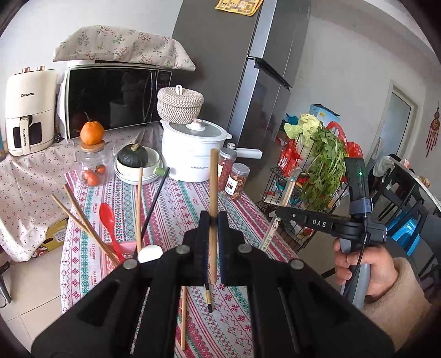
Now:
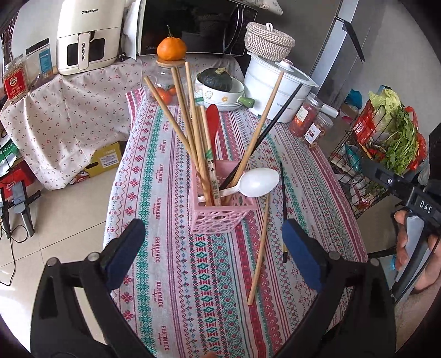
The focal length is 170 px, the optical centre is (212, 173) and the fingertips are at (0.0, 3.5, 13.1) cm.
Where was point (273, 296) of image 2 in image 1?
[206, 341]
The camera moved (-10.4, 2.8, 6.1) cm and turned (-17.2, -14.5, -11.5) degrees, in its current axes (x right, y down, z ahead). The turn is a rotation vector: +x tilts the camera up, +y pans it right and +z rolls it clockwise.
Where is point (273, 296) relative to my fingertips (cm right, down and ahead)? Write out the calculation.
Match in image 1: (206, 341)
Lens distortion: too large to triangulate
Depth by eye ~ 20.8 cm
Right of the camera ~ 9.9 cm
Down from the camera ~ 19.9 cm
Offset = (right, down, depth) - fingertips = (9.9, 19.9, 20.8) - (0.0, 3.5, 13.1) = (9.9, 16.4, 7.7) cm
Between the fingers? no
